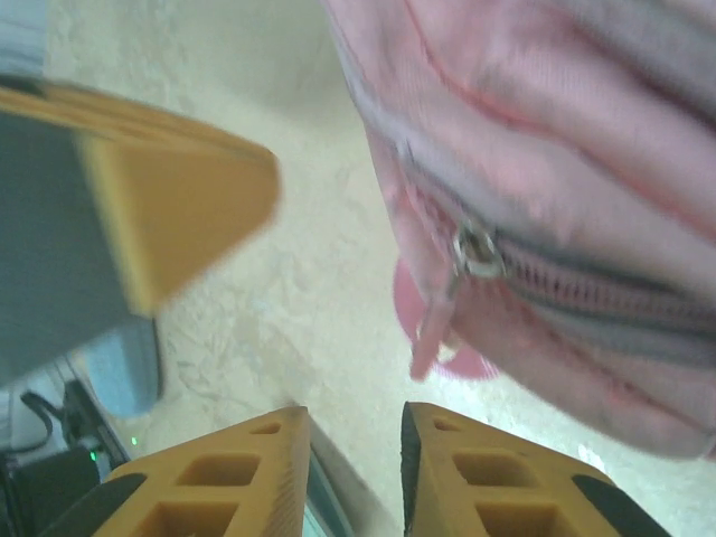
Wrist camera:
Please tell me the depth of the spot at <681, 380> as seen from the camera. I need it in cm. 6.7 cm, roughly.
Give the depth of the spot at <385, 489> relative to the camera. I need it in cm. It's 19.6 cm away.
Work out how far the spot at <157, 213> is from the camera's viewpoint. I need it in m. Estimated at 0.084 m.
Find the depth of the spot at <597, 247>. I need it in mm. About 65 mm.
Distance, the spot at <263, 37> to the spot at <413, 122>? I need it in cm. ~17.0 cm
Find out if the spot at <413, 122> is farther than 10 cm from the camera Nope.
